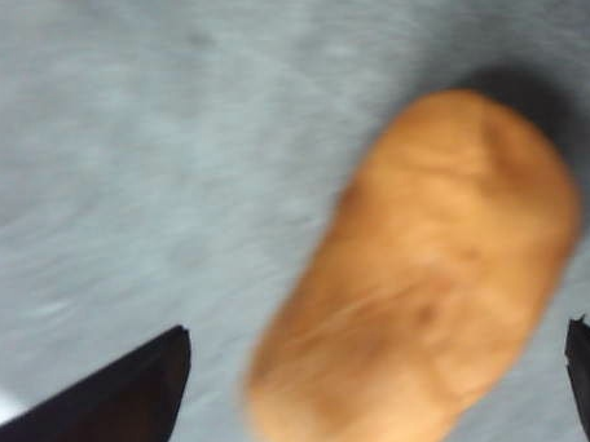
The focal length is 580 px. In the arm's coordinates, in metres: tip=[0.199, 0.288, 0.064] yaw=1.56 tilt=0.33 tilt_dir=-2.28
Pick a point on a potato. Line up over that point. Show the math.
Potato: at (413, 283)
Spot straight below the gripper: (382, 343)
Error right in the picture ≈ 0.007 m
Error up in the picture ≈ 0.014 m
Picture right, in the arm's axes = (cos(yaw), sin(yaw)) = (cos(1.56), sin(1.56)) = (0.011, 1.000)
Picture up, in the arm's axes = (-sin(yaw), cos(yaw)) = (-1.000, 0.011)
Move = error right × picture right + error up × picture up = 0.007 × (0.011, 1.000) + 0.014 × (-1.000, 0.011) = (-0.014, 0.007) m
Goal = tip + move = (0.199, 0.288) + (-0.014, 0.007) = (0.185, 0.295) m
Length of the move = √((-0.014)² + 0.007²) = 0.016 m
Already lined up (within 0.02 m)? 0.016 < 0.02, so yes
